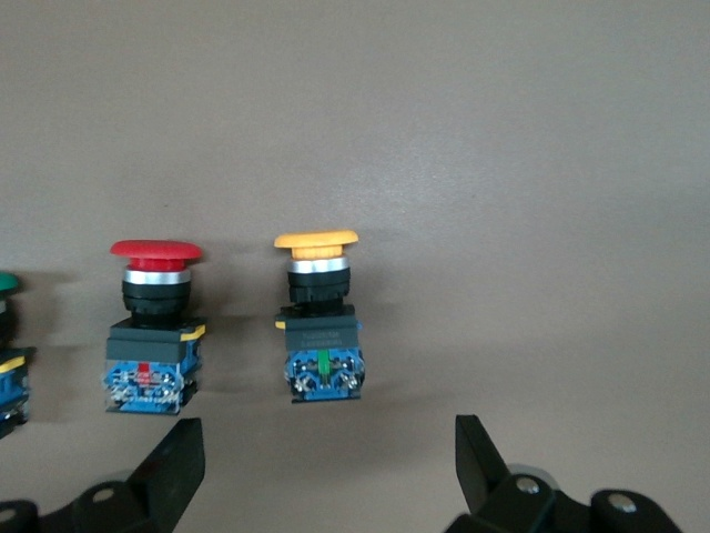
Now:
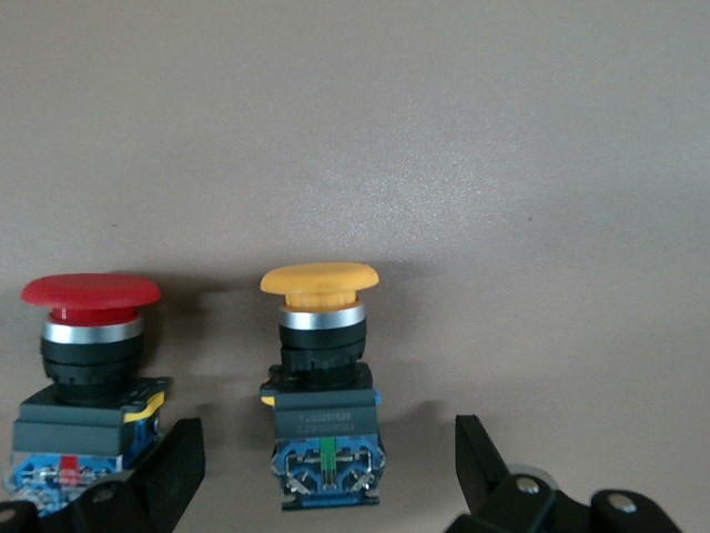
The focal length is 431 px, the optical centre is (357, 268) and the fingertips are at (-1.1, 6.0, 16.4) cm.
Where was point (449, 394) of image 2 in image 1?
[416, 329]
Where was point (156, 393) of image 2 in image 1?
[200, 325]
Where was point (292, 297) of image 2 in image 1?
[296, 249]
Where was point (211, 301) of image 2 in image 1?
[237, 259]
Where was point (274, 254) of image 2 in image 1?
[283, 225]
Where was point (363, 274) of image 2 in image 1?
[346, 234]
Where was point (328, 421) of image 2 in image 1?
[323, 338]
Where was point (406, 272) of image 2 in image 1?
[381, 237]
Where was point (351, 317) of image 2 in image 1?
[338, 264]
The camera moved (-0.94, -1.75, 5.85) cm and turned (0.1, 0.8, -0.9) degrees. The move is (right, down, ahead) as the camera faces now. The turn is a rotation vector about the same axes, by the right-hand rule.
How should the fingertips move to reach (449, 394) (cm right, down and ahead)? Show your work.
In image 1: (416, 329)
Lens distortion: small
Corrected for the turn = (416, 329) rotated by (-0.1, -0.8, 0.9) degrees = (409, 331)
Disparity in y = 331 - 394 = -63 px
Pixels from centre = 331 - 268 = 63 px
Depth = (focal length * move down - pixels from centre * move ahead) / disparity = (431 * (-1.75) - 63 * 5.85) / (-63) = (-754.25 - 368.55) / (-63) = -1122.8 / (-63) = 17.8 cm
Right of the camera = (x - centre x) * depth / focal length = (449 - 357) * 17.8 / 431 = 3.8 cm
Down from the camera = (y - centre y) * depth / focal length = (394 - 268) * 17.8 / 431 = 5.2 cm
Offset = (right, down, depth) - fingertips = (3.8, 5.2, 17.8) - (-1.1, 6.0, 16.4) = (4.9, -0.8, 1.4) cm
Would closing now pinch that exact spot? maybe
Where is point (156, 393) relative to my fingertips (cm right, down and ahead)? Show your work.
In image 1: (200, 325)
Lens distortion: small
Corrected for the turn = (200, 325) rotated by (-0.1, -0.8, 0.9) degrees = (192, 324)
Disparity in y = 324 - 393 = -69 px
Pixels from centre = 324 - 268 = 56 px
Depth = (focal length * move down - pixels from centre * move ahead) / disparity = (431 * (-1.75) - 56 * 5.85) / (-69) = (-754.25 - 327.6) / (-69) = -1081.85 / (-69) = 15.7 cm
Right of the camera = (x - centre x) * depth / focal length = (156 - 357) * 15.7 / 431 = -7.3 cm
Down from the camera = (y - centre y) * depth / focal length = (393 - 268) * 15.7 / 431 = 4.6 cm
Offset = (right, down, depth) - fingertips = (-7.3, 4.6, 15.7) - (-1.1, 6.0, 16.4) = (-6.2, -1.4, -0.7) cm
Would closing now pinch that exact spot? no
